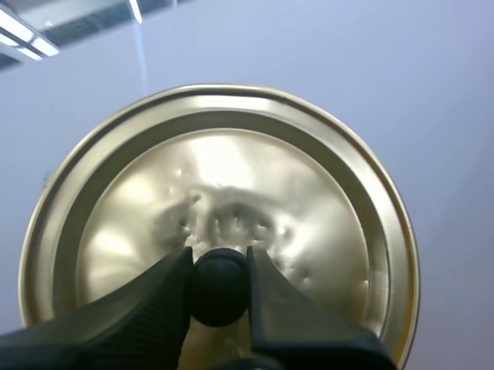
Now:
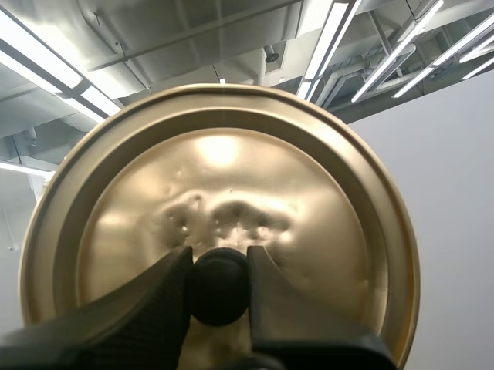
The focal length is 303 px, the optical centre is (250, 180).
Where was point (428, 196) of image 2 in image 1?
[355, 98]
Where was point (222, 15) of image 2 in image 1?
out of view
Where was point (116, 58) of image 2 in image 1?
out of view
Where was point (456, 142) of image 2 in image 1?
[385, 41]
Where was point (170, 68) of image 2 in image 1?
out of view
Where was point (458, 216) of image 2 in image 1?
[381, 117]
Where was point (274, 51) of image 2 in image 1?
out of view
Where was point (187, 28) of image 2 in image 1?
out of view
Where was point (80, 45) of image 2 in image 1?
out of view
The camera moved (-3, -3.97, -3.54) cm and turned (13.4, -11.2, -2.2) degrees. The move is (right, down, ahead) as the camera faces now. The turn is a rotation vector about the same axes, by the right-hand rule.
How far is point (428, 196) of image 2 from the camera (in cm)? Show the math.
Match in image 1: (355, 98)
Lens distortion: small
Without the rotation = (355, 98) rotated by (-13.4, 11.2, 2.2) degrees = (424, 172)
Parallax in y = 172 - 196 = -24 px
Pixels from centre = 172 - 180 = -8 px
Depth = (focal length * move down - pixels from centre * move ahead) / parallax = (303 * (-3.97) - (-8) * (-3.54)) / (-24) = (-1202.91 - 28.32) / (-24) = -1231.23 / (-24) = 51.3 cm
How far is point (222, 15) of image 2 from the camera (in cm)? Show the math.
Match in image 1: out of view, so can't triangulate
Depth ≈ 214.4 cm
